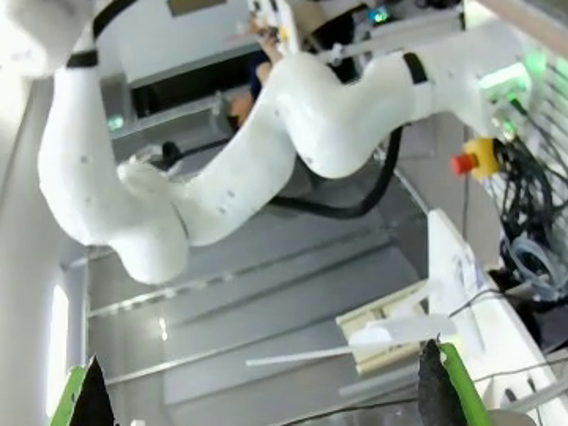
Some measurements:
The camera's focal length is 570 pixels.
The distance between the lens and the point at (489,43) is 0.8 m.
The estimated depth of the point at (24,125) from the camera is 4.1 m.
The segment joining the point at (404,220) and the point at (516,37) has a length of 3.5 m.
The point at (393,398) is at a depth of 3.2 m.
